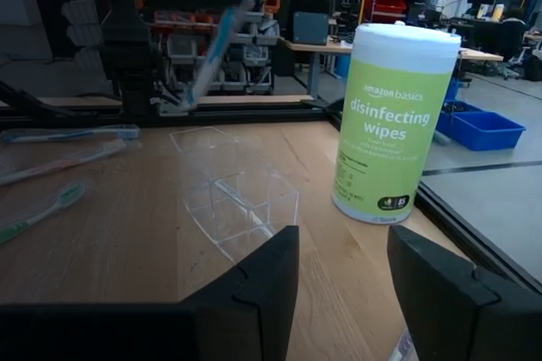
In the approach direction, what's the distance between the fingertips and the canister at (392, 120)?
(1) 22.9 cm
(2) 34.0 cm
1
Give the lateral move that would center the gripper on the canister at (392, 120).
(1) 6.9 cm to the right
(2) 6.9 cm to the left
1
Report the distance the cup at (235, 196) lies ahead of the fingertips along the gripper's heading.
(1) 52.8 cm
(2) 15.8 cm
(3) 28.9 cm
3
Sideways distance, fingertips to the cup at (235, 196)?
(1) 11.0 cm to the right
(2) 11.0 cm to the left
2
